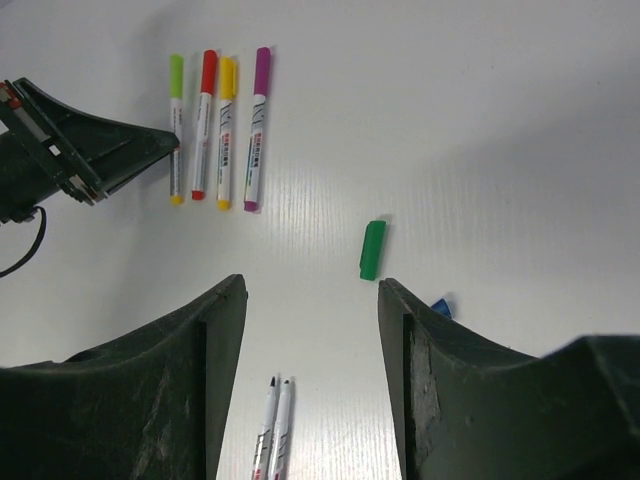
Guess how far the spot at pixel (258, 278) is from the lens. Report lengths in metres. About 0.320 metres from the camera.
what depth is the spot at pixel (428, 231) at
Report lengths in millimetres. The spot at pixel (428, 231) sits about 261 millimetres away.
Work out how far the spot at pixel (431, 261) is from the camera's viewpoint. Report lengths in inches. The spot at pixel (431, 261) sits about 10.2 inches away.
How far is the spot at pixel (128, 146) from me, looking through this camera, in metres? I'd say 0.338 metres.
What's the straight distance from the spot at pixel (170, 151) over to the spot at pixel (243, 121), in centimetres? Straight line: 7.7 centimetres.
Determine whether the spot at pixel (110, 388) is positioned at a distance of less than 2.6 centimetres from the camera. No.
